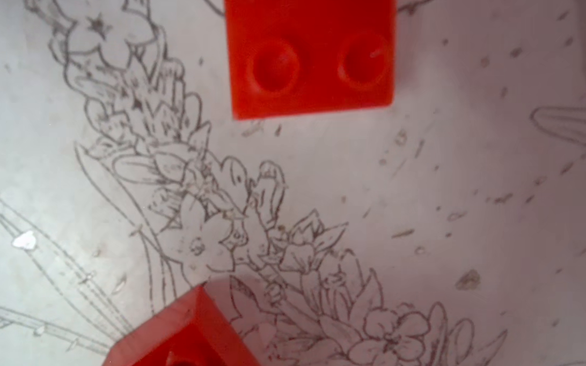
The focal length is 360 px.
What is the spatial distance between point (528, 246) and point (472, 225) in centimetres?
1.8

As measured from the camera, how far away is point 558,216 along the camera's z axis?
0.109 m

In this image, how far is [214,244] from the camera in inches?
3.68

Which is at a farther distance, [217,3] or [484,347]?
[484,347]

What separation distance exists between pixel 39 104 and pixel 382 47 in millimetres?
77

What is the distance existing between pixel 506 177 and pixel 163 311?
0.097 metres

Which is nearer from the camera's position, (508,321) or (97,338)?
(97,338)

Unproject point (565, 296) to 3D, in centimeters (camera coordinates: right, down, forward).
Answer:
(7.6, 3.1, 11.3)

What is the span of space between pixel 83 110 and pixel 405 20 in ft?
0.258

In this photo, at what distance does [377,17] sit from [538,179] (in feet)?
0.215

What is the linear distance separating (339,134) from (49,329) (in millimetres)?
93

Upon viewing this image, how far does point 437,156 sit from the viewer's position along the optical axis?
0.330 feet

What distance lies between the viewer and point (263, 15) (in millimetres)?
68

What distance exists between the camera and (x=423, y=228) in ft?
0.337

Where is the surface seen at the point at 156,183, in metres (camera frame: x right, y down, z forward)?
(-0.035, 0.000, 0.089)

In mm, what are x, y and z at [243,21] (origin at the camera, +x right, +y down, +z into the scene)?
(-9, -26, 68)

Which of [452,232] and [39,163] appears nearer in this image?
[39,163]

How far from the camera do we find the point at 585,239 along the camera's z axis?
0.365 feet

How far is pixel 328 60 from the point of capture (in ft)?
0.231

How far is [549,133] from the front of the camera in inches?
4.12

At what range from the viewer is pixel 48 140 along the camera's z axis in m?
0.083
